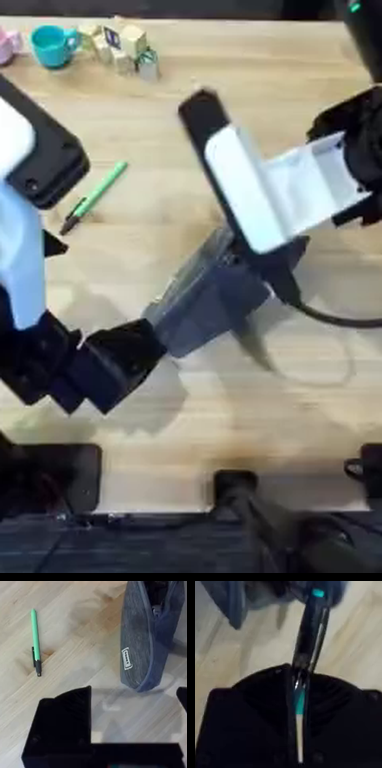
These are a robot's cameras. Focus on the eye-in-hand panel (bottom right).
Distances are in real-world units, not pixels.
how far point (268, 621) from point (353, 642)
0.120 meters.
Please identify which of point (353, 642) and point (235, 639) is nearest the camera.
Point (235, 639).
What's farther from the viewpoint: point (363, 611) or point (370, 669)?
Point (370, 669).
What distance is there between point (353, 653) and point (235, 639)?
0.159 meters.
